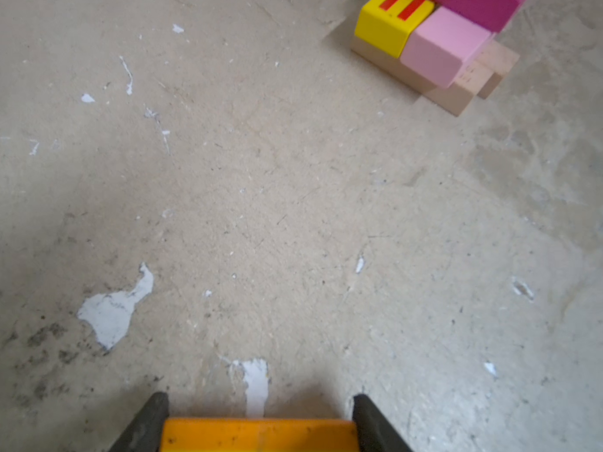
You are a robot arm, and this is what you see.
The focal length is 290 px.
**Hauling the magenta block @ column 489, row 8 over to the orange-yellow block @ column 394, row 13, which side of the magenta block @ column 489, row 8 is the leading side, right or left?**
Left

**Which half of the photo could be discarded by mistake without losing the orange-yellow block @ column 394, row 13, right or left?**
Left

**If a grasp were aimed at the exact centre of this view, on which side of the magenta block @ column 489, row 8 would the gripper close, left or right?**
Left

